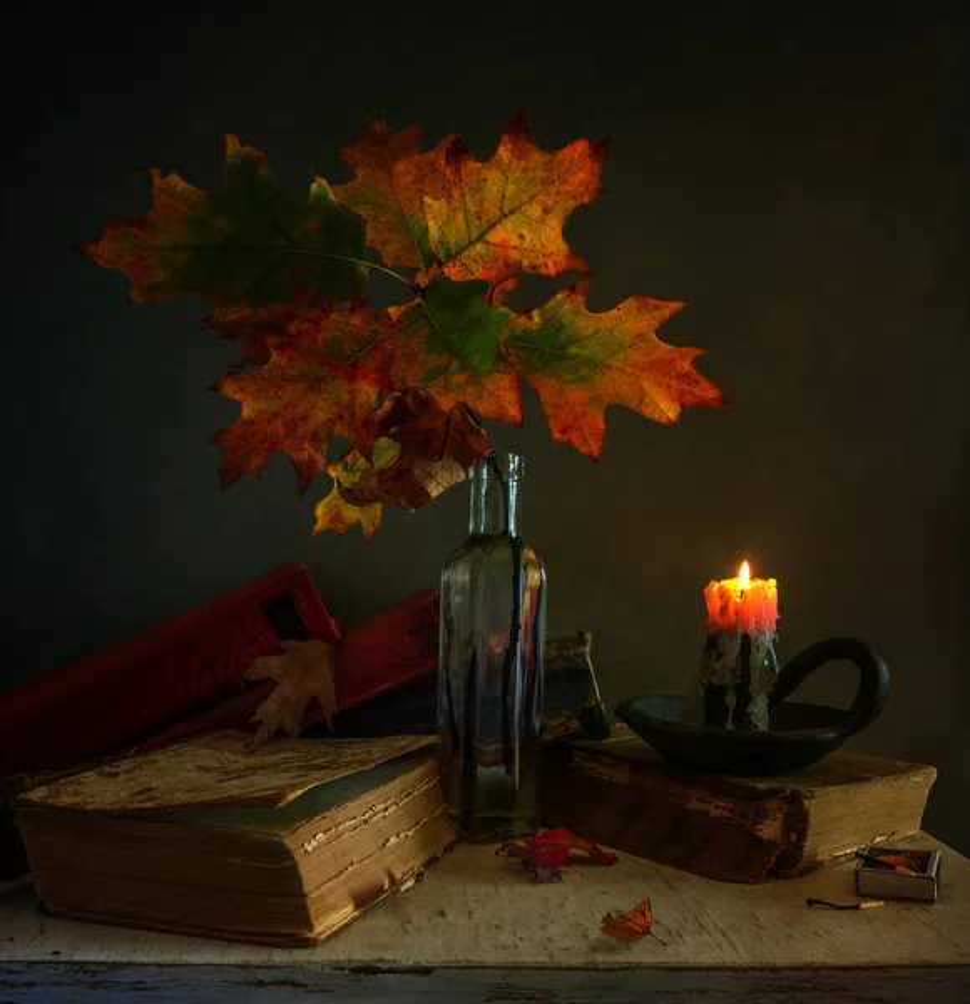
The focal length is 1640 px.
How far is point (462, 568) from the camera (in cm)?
101.7
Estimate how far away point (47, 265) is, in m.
1.279
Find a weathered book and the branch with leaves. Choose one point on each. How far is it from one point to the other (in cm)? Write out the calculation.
Weathered book: pixel (239, 835), depth ≈ 85.7 cm
Branch with leaves: pixel (412, 342), depth ≈ 94.3 cm
Difference in the image plane ≈ 28.1 cm
Depth difference = 94.3 − 85.7 = 8.6 cm
Straight-line distance = √(difference in the image plane² + depth difference²) = √(28.1² + 8.6²) = 29.4 cm
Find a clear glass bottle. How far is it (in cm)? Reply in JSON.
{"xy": [492, 665], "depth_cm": 101.0}
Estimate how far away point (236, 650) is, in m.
1.098
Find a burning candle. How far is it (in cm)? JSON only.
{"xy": [740, 651], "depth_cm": 101.2}
